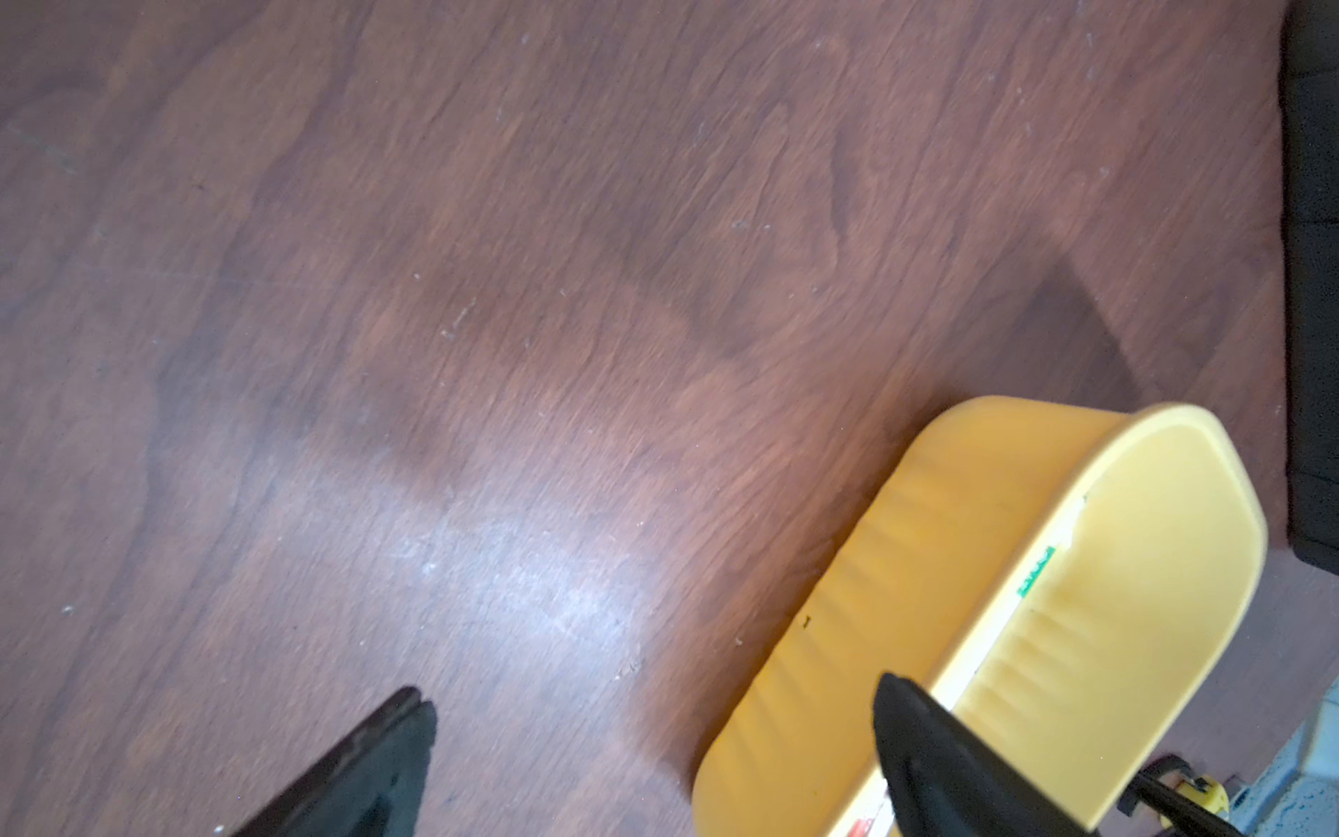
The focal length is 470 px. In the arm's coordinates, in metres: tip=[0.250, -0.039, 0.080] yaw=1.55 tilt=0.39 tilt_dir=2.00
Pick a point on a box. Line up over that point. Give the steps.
Box: pixel (905, 579)
Going straight down, the gripper lands at: (592, 528)
Gap right in the image ~ 0.105 m
Gap up in the image ~ -0.024 m
Image right, in the arm's axes = (cos(yaw), sin(yaw)) = (cos(1.55), sin(1.55)) = (0.021, 1.000)
Image up, in the arm's axes = (-sin(yaw), cos(yaw)) = (-1.000, 0.021)
Move = gap right * image right + gap up * image up = 0.105 * (0.021, 1.000) + (-0.024) * (-1.000, 0.021) = (0.026, 0.104) m
New position = tip + move = (0.250, -0.039) + (0.026, 0.104) = (0.276, 0.065) m
Distance to move = sqrt(0.026**2 + 0.104**2) = 0.107 m
Lined up to begin with (within 0.02 m)? 0.107 >= 0.02, so no
